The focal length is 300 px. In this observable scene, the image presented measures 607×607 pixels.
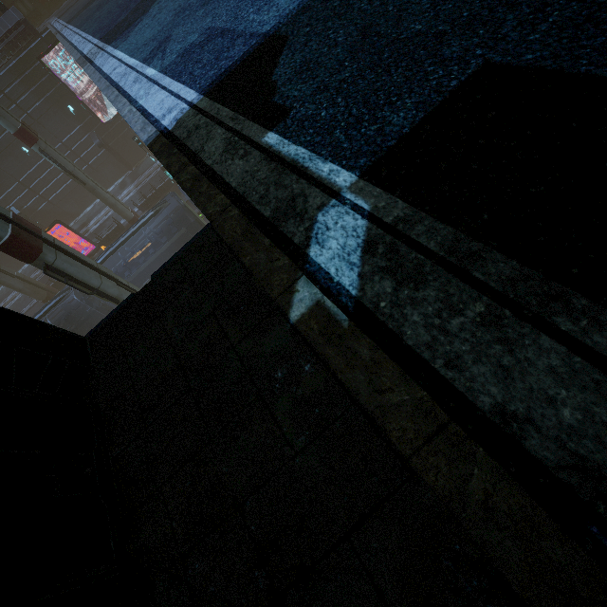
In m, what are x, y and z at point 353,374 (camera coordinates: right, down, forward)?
(0.27, 0.39, 1.67)

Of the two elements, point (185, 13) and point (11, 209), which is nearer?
point (185, 13)

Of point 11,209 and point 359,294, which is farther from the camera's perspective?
point 11,209

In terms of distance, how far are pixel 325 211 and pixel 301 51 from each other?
284 centimetres

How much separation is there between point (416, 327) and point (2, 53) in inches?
1670

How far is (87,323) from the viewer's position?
21.2 m

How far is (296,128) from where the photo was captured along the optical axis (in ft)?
10.0

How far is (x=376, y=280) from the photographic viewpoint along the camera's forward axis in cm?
192

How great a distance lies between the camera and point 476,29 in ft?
8.54

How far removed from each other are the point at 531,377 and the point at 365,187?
163 cm

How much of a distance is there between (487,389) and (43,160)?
144 ft

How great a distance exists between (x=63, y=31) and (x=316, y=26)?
80.0 ft

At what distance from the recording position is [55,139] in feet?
103

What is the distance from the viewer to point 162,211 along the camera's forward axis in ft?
93.2

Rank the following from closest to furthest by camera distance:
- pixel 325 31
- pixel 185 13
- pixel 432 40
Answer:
pixel 432 40
pixel 325 31
pixel 185 13

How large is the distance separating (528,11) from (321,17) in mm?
2659

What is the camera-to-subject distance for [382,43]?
312 centimetres

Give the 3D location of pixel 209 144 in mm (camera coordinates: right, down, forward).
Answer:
(-1148, -1933, 3693)

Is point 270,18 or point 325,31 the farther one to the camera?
point 270,18

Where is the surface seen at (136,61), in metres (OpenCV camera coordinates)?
(-3.96, -5.73, 7.18)

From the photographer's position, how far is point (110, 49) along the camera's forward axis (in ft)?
30.2

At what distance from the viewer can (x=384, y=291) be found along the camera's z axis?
1.86 m

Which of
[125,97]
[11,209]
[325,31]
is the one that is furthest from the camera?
[11,209]
